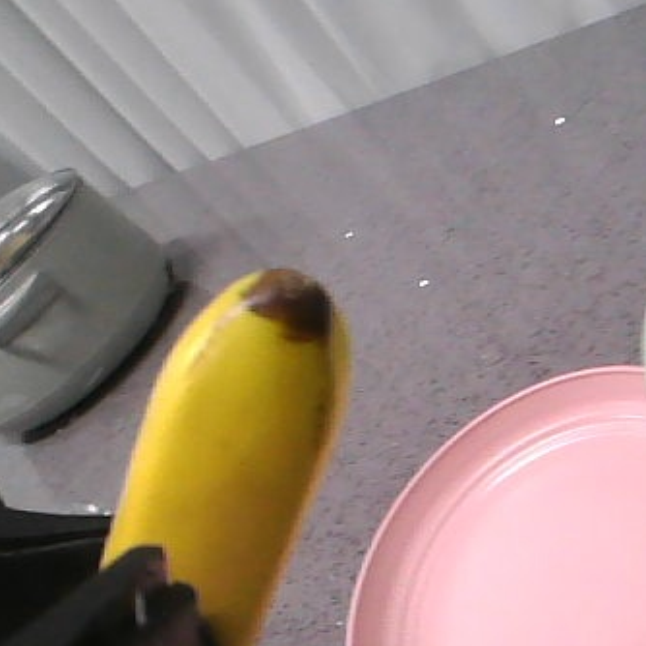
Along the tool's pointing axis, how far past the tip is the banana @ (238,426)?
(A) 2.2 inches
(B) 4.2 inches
(A) 2.2 inches
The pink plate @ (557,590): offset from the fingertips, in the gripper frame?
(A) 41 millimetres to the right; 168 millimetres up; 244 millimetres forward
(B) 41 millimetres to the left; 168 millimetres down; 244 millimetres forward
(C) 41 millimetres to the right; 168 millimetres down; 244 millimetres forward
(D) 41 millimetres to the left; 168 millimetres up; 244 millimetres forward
(C) 41 millimetres to the right; 168 millimetres down; 244 millimetres forward
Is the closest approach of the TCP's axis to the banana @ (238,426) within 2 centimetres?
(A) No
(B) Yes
(A) No
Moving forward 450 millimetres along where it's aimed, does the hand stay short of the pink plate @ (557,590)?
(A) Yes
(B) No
(B) No
